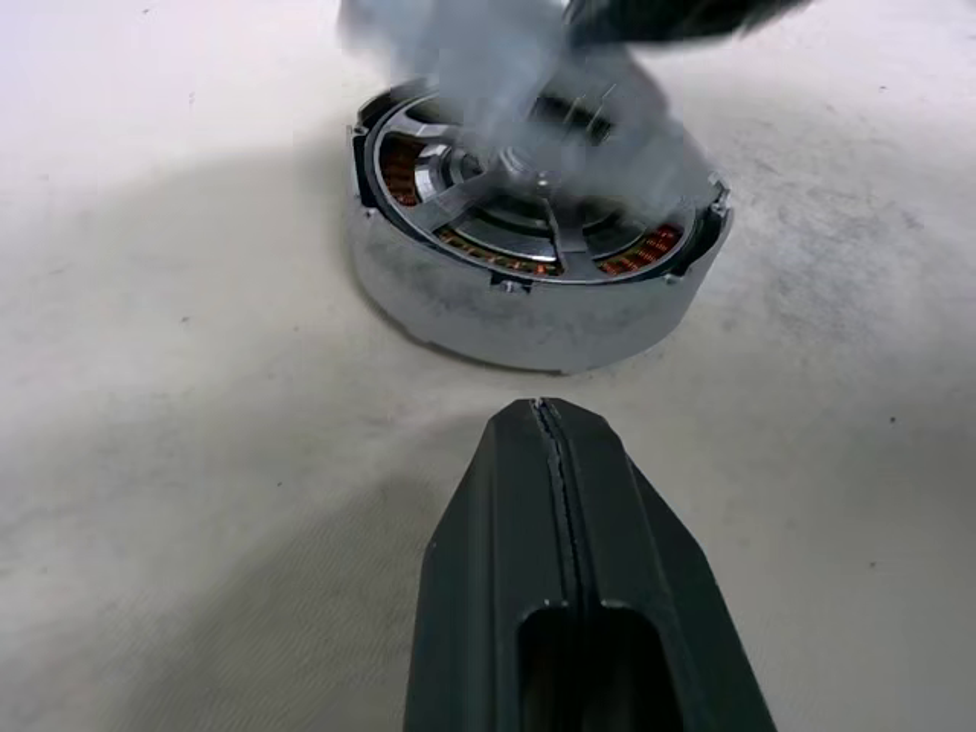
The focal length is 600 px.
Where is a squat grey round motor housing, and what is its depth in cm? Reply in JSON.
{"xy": [499, 273], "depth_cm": 12.3}
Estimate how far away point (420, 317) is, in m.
0.135
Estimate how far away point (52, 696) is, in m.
0.086
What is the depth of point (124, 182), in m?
0.165
